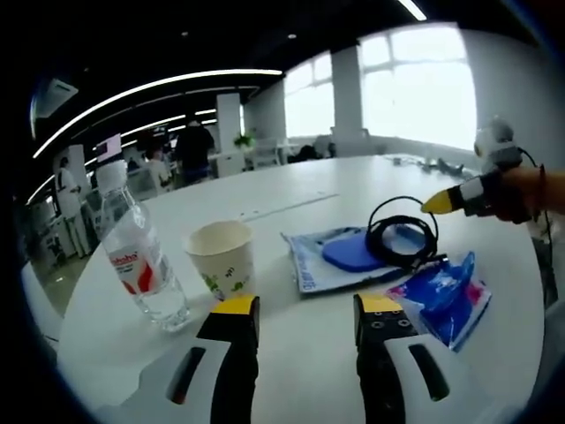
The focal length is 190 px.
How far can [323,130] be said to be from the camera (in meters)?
3.335

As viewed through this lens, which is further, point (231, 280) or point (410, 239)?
point (410, 239)

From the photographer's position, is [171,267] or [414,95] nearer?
[171,267]

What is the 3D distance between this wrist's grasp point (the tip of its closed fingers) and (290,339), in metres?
0.069

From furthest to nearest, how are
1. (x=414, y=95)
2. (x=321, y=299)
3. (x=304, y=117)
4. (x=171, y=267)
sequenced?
(x=304, y=117), (x=414, y=95), (x=171, y=267), (x=321, y=299)

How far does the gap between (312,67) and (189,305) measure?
13.782 ft

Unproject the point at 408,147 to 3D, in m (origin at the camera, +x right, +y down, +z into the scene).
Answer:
(1.417, -0.921, 2.068)

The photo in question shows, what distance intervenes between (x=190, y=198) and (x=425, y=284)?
2.318 feet

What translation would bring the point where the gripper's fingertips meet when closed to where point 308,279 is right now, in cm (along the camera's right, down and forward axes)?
(1.1, 2.1, 8.6)

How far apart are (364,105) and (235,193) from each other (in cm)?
266.8

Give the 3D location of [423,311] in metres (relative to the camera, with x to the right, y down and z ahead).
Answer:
(0.101, 0.077, 0.116)

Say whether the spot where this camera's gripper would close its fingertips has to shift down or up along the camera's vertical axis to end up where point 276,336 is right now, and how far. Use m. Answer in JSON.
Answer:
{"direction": "down", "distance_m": 0.062}

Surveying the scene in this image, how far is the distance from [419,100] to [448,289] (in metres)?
2.561

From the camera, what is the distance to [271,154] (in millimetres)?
3142

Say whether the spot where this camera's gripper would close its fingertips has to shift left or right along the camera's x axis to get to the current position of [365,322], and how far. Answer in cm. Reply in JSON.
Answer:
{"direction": "right", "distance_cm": 3.3}

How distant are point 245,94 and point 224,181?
5861mm

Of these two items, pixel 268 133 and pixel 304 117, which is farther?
pixel 268 133

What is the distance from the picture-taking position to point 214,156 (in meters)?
2.697

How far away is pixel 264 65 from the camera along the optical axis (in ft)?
10.981

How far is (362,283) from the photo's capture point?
0.211m

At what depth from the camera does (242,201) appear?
20.04 inches

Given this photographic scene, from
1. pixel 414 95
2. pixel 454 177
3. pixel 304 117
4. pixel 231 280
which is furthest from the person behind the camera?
pixel 304 117

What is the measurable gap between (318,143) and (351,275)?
2.883 meters

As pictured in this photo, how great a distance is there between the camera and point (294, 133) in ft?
13.281

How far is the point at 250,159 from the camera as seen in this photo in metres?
3.026

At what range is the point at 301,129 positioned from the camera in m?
3.823

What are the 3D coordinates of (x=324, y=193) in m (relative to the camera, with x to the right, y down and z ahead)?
(0.067, -0.068, 0.529)
